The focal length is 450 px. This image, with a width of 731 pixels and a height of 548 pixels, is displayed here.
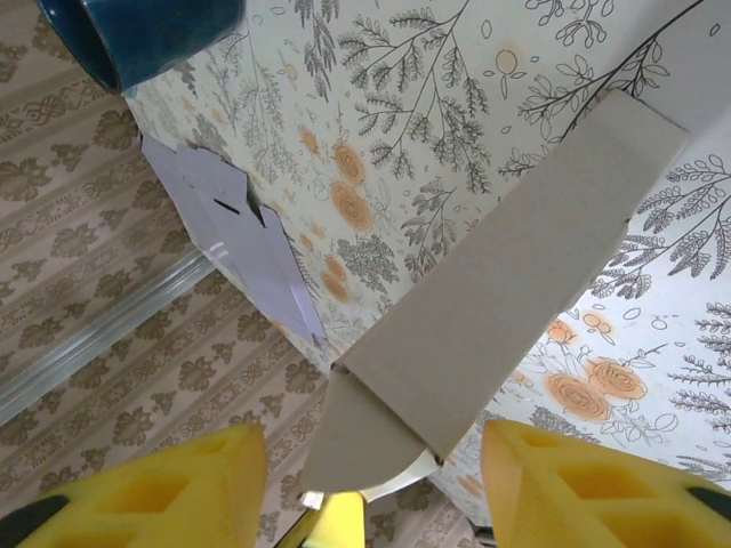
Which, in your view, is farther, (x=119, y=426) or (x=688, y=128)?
(x=119, y=426)

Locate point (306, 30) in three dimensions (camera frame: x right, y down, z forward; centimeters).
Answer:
(-3.3, -12.9, 23.5)

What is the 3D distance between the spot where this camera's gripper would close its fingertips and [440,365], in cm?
2.2

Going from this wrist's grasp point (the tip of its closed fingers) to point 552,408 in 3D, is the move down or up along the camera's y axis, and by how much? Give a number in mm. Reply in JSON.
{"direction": "down", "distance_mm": 56}

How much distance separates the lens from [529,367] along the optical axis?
290mm

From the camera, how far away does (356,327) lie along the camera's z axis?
1.587 ft

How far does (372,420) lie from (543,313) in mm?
49

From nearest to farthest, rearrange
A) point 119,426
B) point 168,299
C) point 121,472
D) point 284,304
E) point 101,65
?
1. point 121,472
2. point 101,65
3. point 284,304
4. point 119,426
5. point 168,299

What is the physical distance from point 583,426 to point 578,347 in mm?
79

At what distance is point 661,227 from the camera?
16.4 centimetres

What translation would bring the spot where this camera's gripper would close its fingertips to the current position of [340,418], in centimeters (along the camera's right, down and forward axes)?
(-0.7, -0.4, 0.3)

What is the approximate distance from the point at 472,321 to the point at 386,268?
9.44 inches

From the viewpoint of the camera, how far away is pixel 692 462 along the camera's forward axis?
23.4 centimetres

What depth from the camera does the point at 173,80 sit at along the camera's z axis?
41.2cm

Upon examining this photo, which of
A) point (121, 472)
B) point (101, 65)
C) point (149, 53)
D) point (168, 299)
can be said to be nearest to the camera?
point (121, 472)

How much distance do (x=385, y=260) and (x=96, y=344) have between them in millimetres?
725

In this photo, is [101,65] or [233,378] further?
[233,378]

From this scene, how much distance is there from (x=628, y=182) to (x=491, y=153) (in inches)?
3.03

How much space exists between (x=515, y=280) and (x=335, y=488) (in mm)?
65

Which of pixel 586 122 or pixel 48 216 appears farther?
pixel 48 216

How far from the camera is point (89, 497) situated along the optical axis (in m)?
0.064

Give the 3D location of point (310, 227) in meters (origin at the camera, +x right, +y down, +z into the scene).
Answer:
(-0.053, -0.041, 0.402)

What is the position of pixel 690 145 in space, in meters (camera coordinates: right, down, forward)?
(0.102, -0.041, 0.140)

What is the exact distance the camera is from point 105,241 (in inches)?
28.41

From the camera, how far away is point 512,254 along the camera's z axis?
11.5cm

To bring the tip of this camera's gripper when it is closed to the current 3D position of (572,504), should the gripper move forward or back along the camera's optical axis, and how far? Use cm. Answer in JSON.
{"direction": "back", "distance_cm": 3.3}

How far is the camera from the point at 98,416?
0.781 meters
